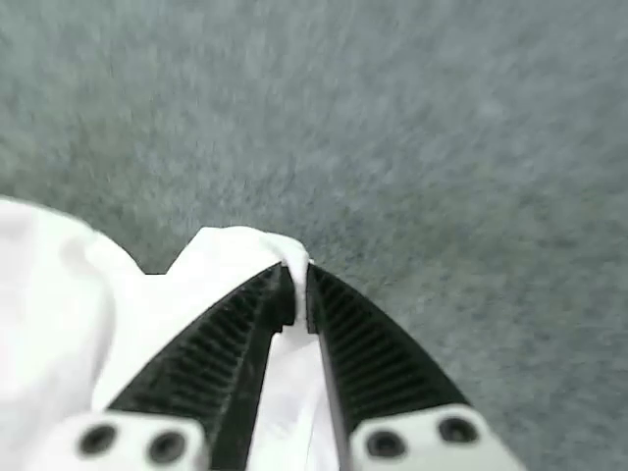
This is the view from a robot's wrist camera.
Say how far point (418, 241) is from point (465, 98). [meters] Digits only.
0.088

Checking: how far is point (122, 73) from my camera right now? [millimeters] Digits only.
259

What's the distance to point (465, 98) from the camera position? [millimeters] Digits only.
260

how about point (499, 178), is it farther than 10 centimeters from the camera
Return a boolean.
true

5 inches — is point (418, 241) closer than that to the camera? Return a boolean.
false

